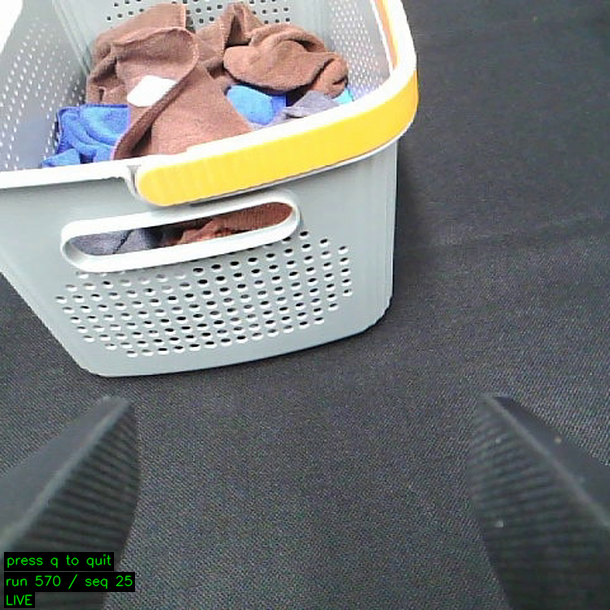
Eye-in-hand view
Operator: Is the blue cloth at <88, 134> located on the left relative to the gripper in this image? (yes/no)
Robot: Yes
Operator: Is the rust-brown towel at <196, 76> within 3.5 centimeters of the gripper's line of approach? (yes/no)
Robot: No
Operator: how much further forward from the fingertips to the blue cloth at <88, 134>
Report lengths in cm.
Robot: 40.0 centimeters from the fingertips.
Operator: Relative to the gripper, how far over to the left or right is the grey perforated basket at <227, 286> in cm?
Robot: 3.8 centimeters left, more or less.
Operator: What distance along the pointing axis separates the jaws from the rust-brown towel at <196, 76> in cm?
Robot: Still 39.4 centimeters.
